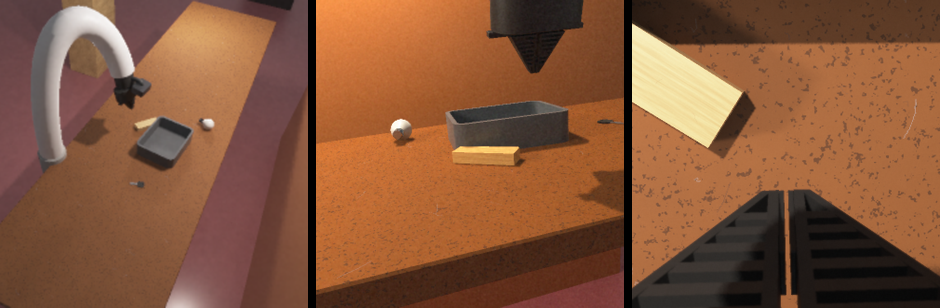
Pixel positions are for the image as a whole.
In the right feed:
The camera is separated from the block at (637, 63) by 6.8 inches.
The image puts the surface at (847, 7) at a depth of 7.3 inches.
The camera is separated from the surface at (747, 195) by 8.0 inches.
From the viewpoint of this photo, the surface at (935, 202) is 8.1 inches away.
